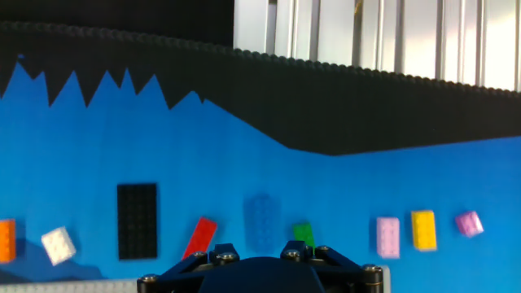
how long is the thing, the yellow block seen at column 424, row 227
A rough figure will do.
4cm
The pink block seen at column 387, row 224 — how wide is it in reality? A rough figure will do.
2cm
How wide is the yellow block seen at column 424, row 227, for grasping purposes? A rough figure will do.
2cm
How far is the red block seen at column 207, row 226 from the yellow block seen at column 424, row 227? A rough figure will do.
19cm
Longest visible extent of the pink block seen at column 387, row 224? A rough figure will do.
4cm
What's the camera's distance to the red block seen at column 207, row 226? A rough figure will do.
32cm
Give the 3D distance separating the pink block seen at column 387, row 224 and the white block seen at column 60, row 249. A rough figure will do.
28cm
